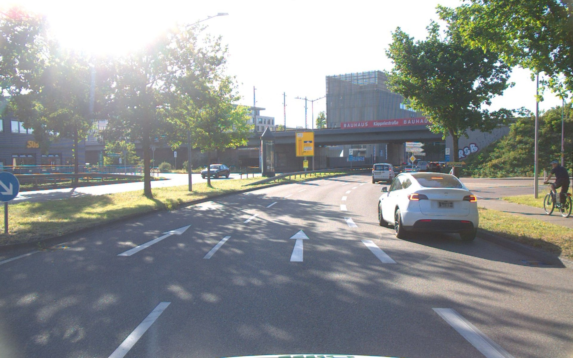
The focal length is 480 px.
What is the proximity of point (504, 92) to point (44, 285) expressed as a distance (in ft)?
65.1

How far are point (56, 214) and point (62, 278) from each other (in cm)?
922

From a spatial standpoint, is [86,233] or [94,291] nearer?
[94,291]

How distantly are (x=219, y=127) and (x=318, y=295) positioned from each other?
1062 inches

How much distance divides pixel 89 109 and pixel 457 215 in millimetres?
15342

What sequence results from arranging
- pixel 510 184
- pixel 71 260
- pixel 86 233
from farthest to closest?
1. pixel 510 184
2. pixel 86 233
3. pixel 71 260

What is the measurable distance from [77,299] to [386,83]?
61.7 ft

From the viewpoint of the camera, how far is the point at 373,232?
13201 millimetres

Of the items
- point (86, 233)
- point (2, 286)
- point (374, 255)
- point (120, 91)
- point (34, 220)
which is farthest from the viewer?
point (120, 91)

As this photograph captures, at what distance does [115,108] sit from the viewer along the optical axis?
19.1 metres

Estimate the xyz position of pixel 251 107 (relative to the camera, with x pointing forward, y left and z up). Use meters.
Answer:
(35.34, 2.94, 4.81)

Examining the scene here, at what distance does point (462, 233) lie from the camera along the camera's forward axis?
10788 mm

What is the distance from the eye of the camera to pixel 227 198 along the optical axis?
85.0 feet

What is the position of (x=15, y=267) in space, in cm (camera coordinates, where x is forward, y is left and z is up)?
(770, 441, -139)

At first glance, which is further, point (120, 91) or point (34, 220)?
point (120, 91)

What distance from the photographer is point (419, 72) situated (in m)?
19.8

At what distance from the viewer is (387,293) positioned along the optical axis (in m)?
6.44

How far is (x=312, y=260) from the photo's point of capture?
8.84 m

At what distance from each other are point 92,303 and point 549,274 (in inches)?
273

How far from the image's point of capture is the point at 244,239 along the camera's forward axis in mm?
11393

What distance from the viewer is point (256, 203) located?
23063 mm

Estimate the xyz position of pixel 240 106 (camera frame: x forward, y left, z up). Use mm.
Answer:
(34275, 3599, 4734)
